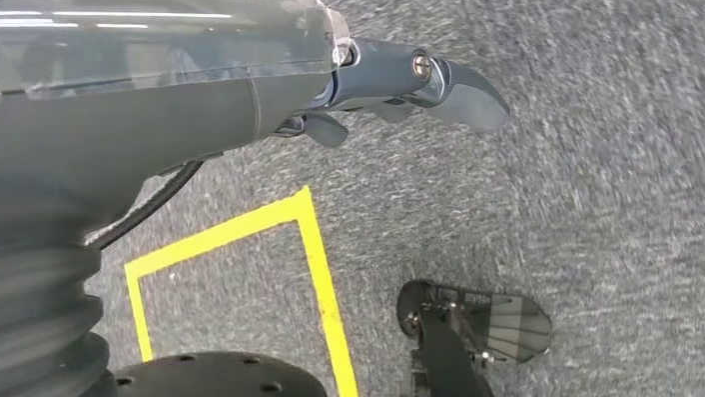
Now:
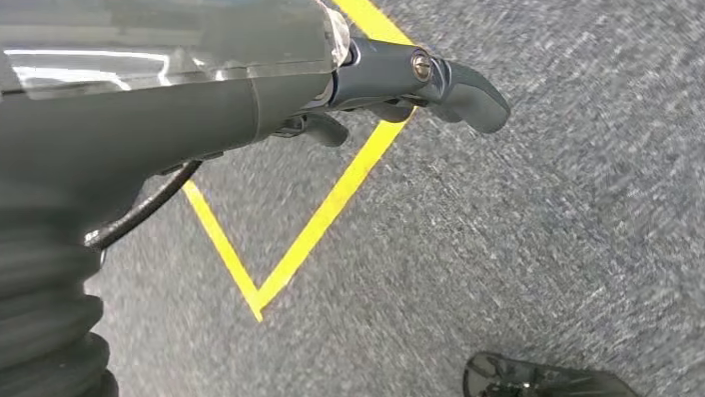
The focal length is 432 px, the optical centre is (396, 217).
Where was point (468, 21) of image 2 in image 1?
out of view
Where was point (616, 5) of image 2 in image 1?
out of view
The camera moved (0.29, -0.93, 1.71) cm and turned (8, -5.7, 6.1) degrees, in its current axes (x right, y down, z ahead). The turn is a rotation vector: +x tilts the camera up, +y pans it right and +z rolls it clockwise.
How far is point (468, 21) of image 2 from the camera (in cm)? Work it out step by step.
Same point in image 1: out of view, so can't triangulate
Depth: about 41.6 cm
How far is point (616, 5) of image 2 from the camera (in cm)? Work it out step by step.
Same point in image 1: out of view, so can't triangulate
Depth: about 34.5 cm
